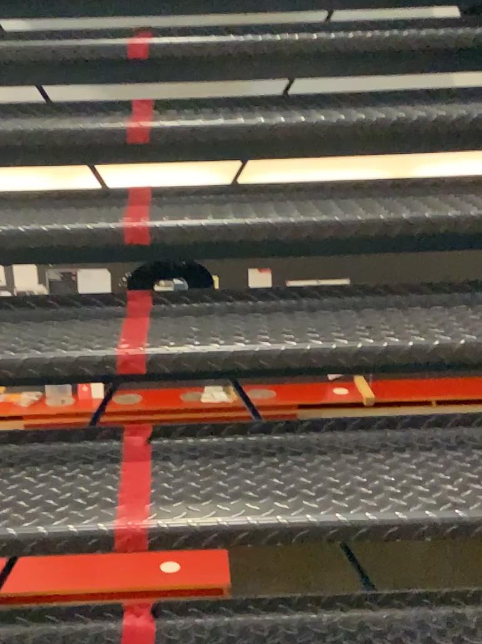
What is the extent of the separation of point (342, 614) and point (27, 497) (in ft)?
1.67

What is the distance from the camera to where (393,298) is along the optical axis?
6.28ft

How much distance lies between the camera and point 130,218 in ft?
6.89

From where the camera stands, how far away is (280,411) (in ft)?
5.75

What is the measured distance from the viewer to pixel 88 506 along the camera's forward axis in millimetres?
1503

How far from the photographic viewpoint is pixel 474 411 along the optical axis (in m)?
1.76

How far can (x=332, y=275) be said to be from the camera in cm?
204

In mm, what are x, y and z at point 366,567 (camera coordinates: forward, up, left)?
(1493, -366, -186)

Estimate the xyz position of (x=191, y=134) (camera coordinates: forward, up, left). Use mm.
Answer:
(2344, 441, 116)

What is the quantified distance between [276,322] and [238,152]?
2.12ft

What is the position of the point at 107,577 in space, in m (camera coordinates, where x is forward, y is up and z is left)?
(1.51, -0.39, 0.20)

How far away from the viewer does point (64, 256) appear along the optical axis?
2015mm

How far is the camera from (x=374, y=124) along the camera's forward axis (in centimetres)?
231

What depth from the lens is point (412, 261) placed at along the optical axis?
2.07 m
